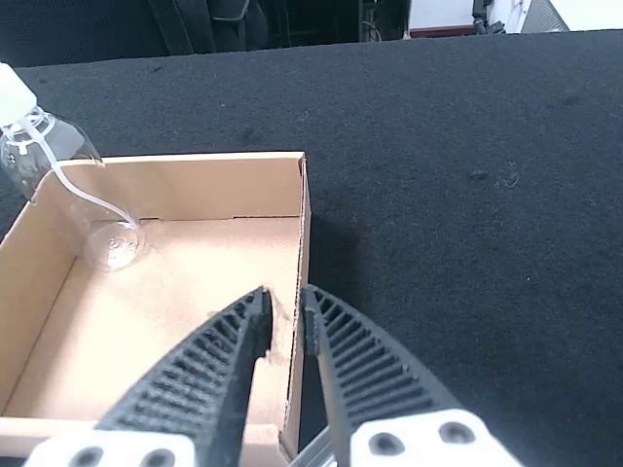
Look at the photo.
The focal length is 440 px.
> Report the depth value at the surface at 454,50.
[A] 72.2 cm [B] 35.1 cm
B
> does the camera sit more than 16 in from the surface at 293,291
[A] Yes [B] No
B
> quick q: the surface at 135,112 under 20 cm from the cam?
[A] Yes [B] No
B
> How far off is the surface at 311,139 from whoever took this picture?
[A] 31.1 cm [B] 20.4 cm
A
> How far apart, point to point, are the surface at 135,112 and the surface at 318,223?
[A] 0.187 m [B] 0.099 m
A
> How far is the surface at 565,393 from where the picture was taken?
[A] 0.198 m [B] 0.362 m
A
